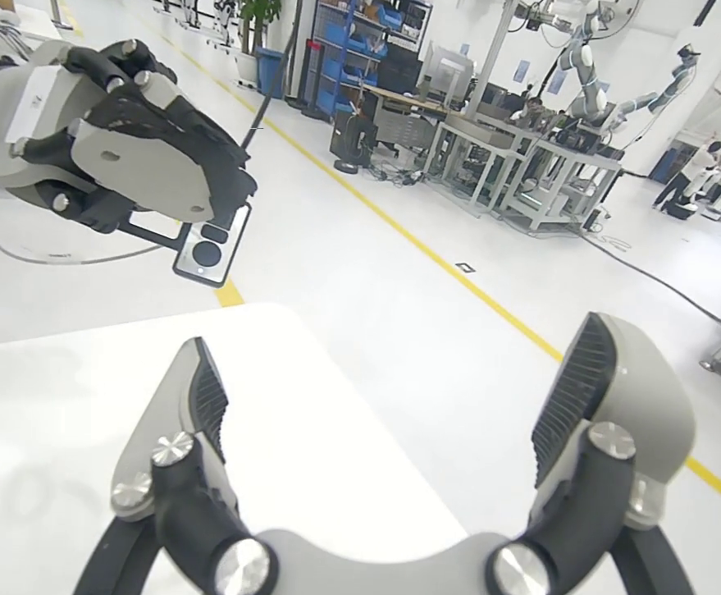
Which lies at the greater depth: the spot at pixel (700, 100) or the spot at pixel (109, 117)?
spot at pixel (700, 100)
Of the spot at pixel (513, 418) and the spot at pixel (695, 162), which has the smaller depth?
spot at pixel (513, 418)
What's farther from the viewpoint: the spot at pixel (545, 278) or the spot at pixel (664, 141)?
spot at pixel (664, 141)
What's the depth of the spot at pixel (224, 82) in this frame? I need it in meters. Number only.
4.99
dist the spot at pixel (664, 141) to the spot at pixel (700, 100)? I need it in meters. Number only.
0.55
